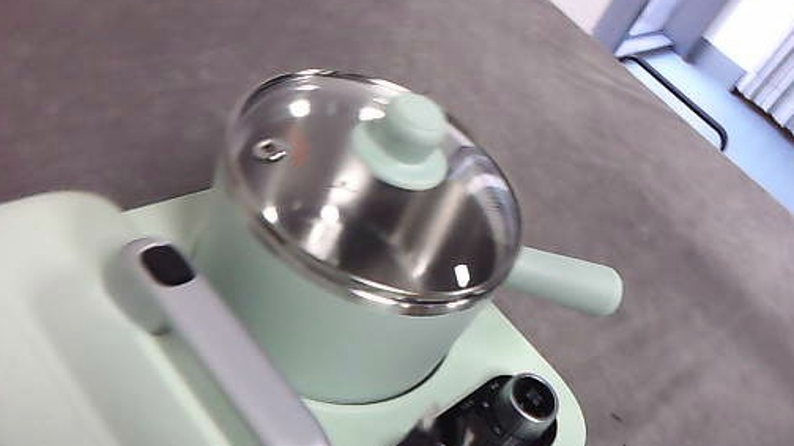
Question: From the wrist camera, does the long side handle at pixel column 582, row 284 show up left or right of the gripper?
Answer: right

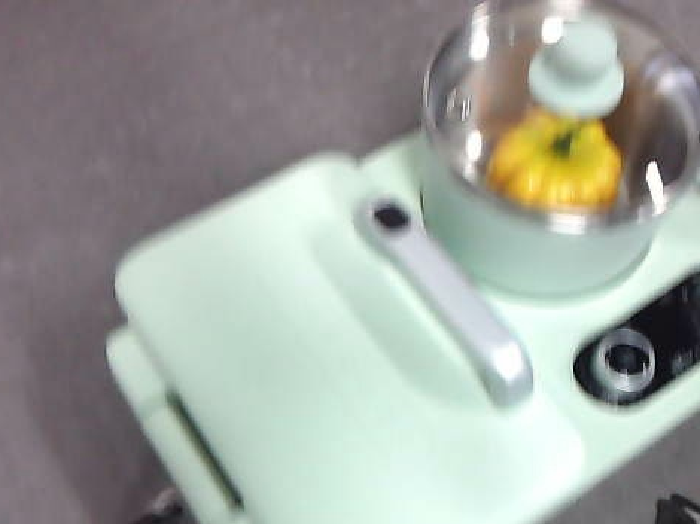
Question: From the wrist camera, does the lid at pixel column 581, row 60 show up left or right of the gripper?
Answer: right

